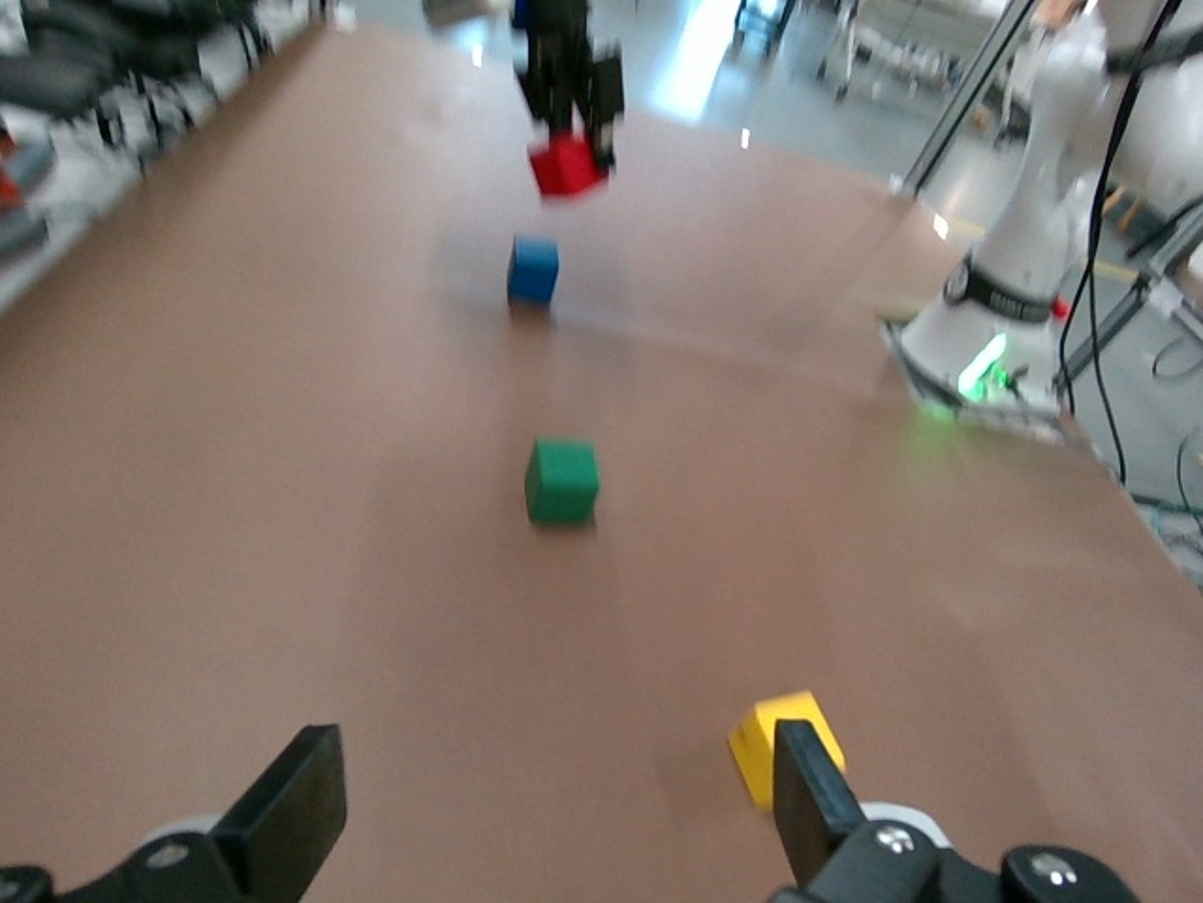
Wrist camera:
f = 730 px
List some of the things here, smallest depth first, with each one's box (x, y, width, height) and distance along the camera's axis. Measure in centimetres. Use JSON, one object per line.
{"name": "green cube", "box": [524, 438, 76, 87], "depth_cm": 58.4}
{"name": "blue cube", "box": [508, 237, 50, 70], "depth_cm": 78.7}

